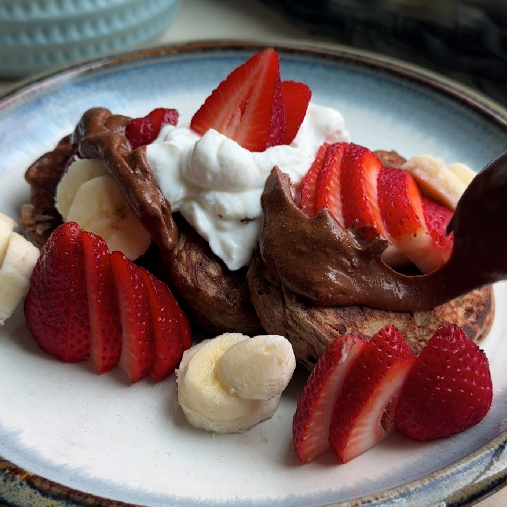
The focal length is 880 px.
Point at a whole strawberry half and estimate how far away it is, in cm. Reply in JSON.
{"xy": [61, 297], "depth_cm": 26.0}
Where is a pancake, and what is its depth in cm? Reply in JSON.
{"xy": [355, 318], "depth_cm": 25.6}
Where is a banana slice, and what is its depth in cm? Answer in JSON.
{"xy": [213, 393], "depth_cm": 24.6}
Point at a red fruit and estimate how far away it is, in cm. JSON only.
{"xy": [102, 304], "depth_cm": 25.9}
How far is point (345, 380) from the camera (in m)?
0.232
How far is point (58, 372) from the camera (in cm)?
26.6
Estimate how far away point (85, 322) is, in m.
0.263
